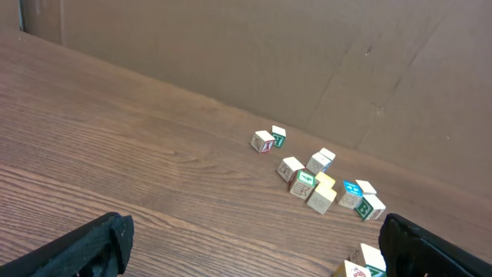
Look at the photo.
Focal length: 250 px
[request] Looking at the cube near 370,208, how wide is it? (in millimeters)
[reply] 38mm or so.
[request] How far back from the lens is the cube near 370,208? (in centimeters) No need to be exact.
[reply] It's 40cm away.
